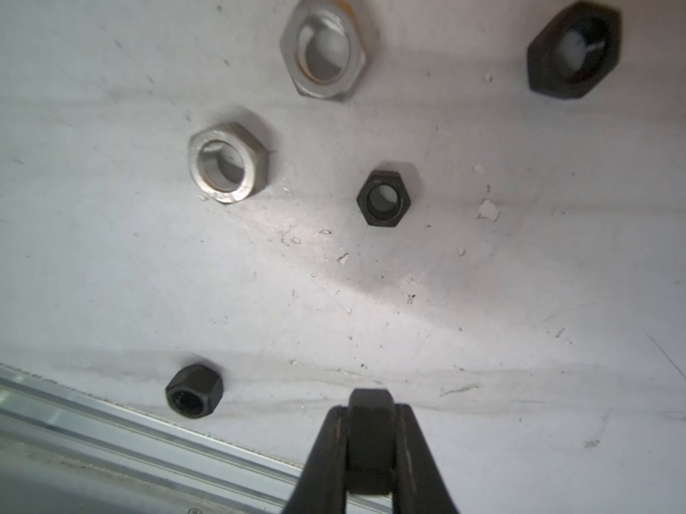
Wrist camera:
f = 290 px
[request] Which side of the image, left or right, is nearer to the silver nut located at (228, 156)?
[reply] left
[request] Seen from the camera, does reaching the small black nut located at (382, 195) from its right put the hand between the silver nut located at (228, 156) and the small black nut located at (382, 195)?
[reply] no
